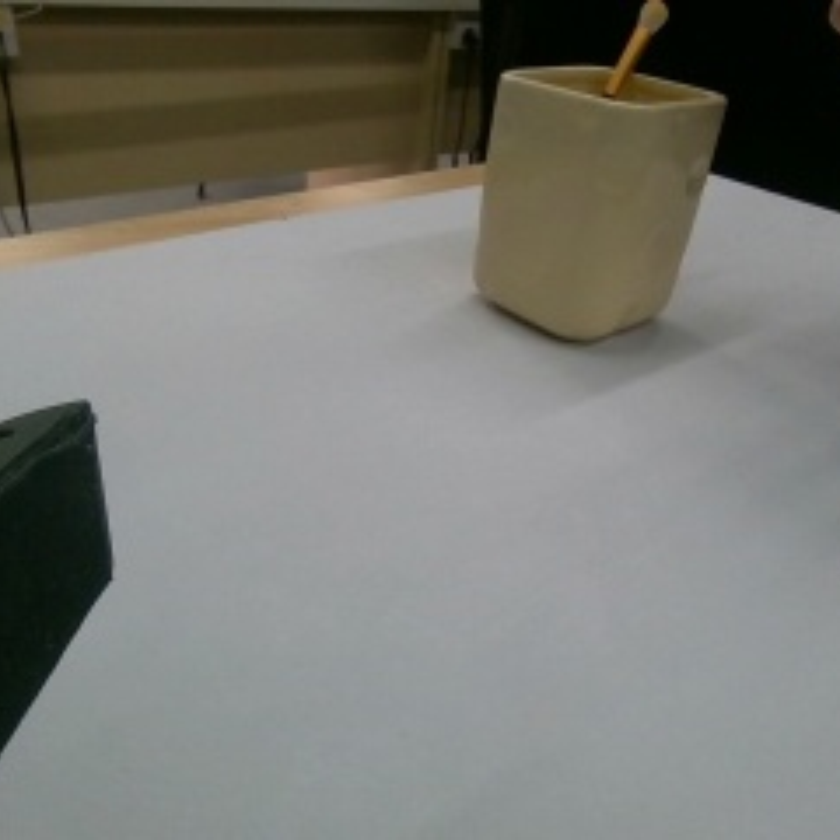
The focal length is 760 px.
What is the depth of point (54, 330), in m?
0.34
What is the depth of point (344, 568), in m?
0.23
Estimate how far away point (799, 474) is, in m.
0.29
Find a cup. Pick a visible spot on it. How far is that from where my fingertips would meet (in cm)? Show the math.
Where the fingertips would meet: pixel (470, 433), depth ≈ 11.2 cm
Cup: pixel (600, 162), depth ≈ 31.9 cm
Ahead = object depth - fingertip depth = 31.9 - 11.2 = 20.7 cm
Right of the fingertips ≈ 7.3 cm
Down from the fingertips ≈ -11.0 cm
Total distance = √(ahead² + right² + down²) = √(20.7² + 7.3² + (-11.0)²) = 24.6 cm
